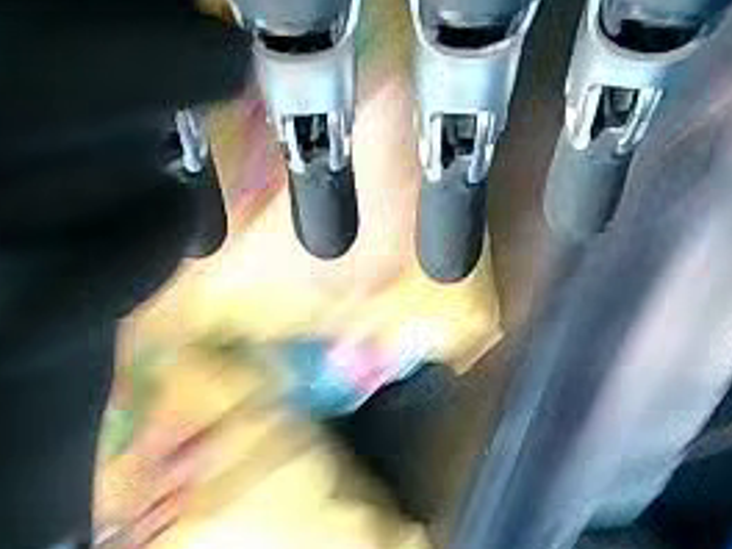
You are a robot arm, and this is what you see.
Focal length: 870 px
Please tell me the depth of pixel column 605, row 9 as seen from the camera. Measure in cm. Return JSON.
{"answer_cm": 15.0}
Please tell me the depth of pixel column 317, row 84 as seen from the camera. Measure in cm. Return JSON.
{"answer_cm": 17.7}
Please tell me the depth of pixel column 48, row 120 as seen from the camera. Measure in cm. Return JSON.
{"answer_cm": 5.5}
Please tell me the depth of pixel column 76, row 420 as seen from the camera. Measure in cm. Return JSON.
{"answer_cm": 6.6}
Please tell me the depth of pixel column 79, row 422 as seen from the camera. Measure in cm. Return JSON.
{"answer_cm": 6.6}
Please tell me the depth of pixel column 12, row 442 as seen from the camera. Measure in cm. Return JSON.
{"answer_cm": 6.1}
